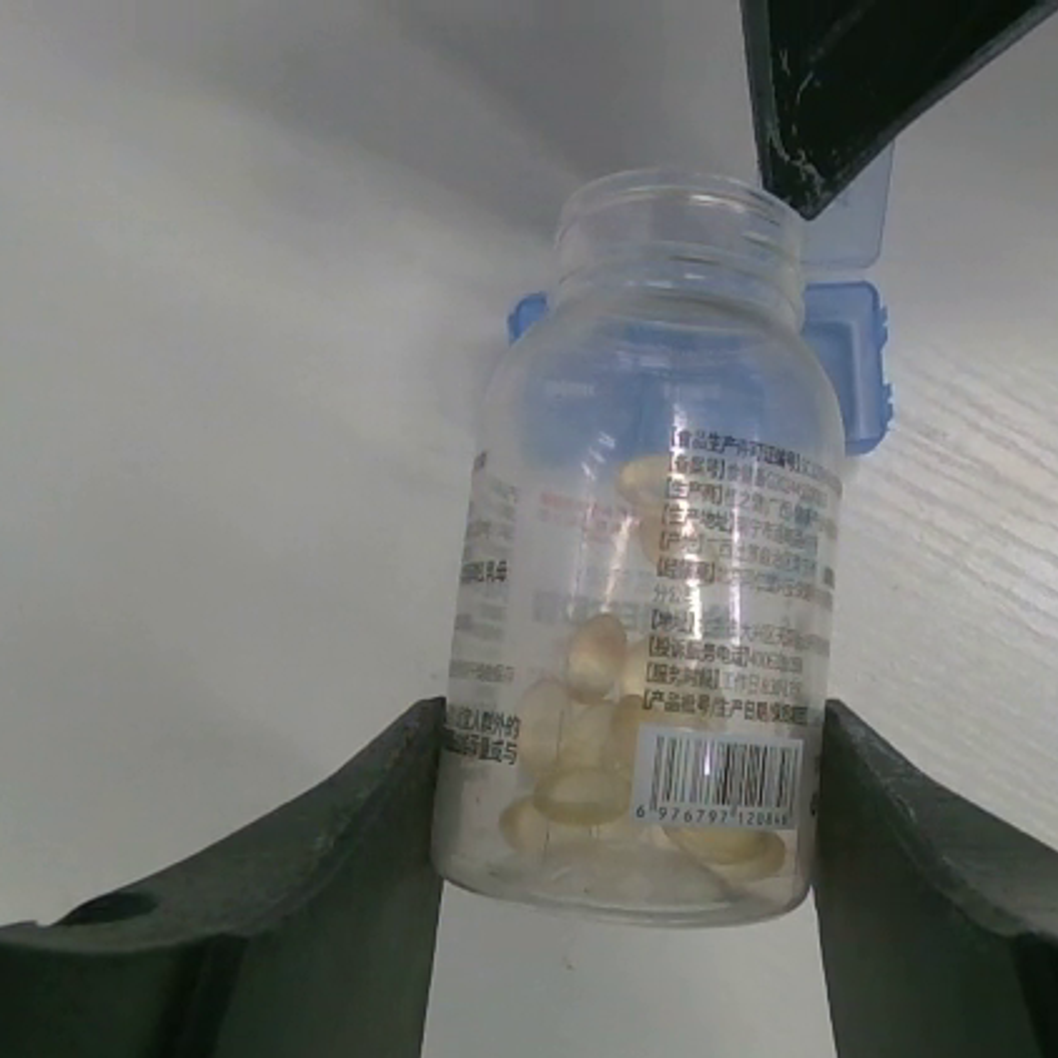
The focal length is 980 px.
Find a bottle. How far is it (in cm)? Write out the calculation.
Location: (648, 557)
Endpoints: (615, 919), (689, 173)
Span in pixels = √((689 - 615)² + (919 - 173)²) = 750 px
Real span ≈ 9.3 cm
Depth = focal length · real span / span in pixels = 980 · 9.3 / 750 = 12.2 cm
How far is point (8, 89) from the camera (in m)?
0.27
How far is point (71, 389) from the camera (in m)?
0.26
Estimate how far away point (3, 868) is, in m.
0.25
